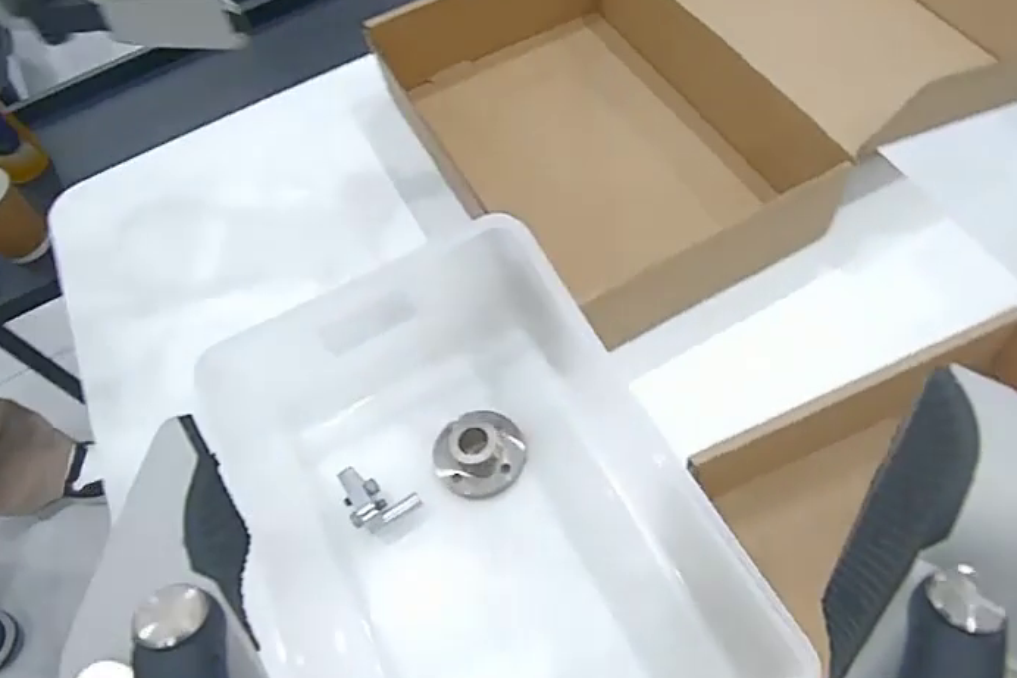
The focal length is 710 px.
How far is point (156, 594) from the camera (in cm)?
8.2
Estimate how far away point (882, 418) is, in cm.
42.5
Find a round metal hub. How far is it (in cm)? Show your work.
Position in the image: (478, 450)
Endpoints: (448, 486), (512, 422)
Size in the image = √((512 − 448)² + (486 − 422)²) = 91 px
Physical size ≈ 5.4 cm
Depth = focal length × physical size ÷ size in the image = 710 × 5.4 ÷ 91 = 42.1 cm
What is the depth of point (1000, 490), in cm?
7.8
